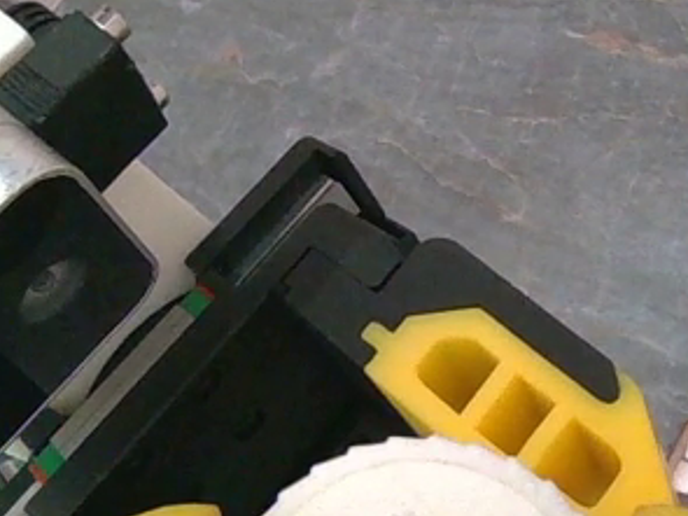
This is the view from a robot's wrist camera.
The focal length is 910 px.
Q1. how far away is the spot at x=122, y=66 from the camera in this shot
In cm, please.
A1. About 12.1 centimetres.

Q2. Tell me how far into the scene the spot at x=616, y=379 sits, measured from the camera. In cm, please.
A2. Estimated at 13.7 centimetres.

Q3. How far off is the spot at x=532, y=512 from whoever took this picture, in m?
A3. The depth is 0.084 metres.

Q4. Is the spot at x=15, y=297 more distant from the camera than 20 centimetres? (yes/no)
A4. no

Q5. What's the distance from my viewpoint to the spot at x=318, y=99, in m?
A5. The depth is 0.529 metres.

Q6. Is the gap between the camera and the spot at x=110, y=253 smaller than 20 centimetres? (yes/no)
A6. yes

